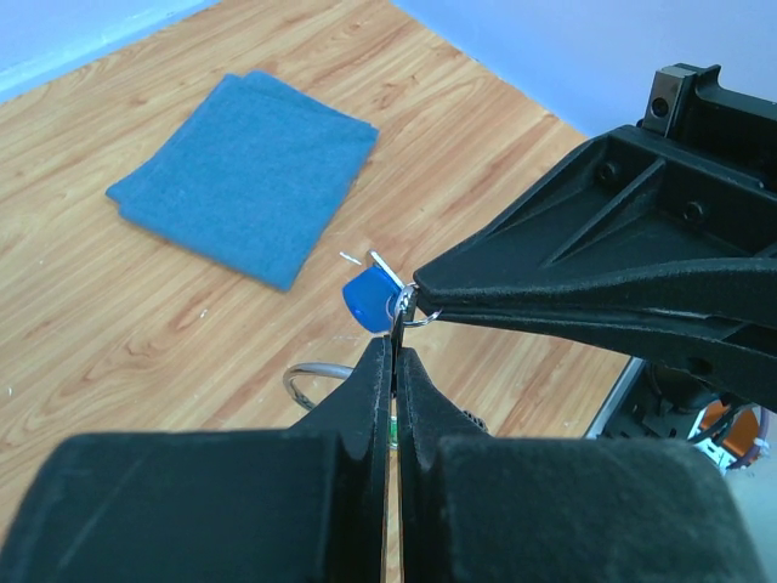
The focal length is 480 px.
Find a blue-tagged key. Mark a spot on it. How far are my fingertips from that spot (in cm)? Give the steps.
Where the fingertips would meet: pixel (393, 355), depth ≈ 14.9 cm
Blue-tagged key: pixel (370, 294), depth ≈ 14.8 cm
Forward = object depth − fingertip depth = 14.8 − 14.9 = -0.1 cm
Right of the fingertips ≈ -0.7 cm
Down from the fingertips ≈ -1.9 cm
Total distance = √(forward² + right² + down²) = √((-0.1)² + (-0.7)² + (-1.9)²) = 2.0 cm
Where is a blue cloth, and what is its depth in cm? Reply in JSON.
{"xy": [247, 185], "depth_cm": 50.8}
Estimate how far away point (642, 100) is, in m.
0.626
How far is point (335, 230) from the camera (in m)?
0.519
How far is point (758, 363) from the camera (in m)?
0.121
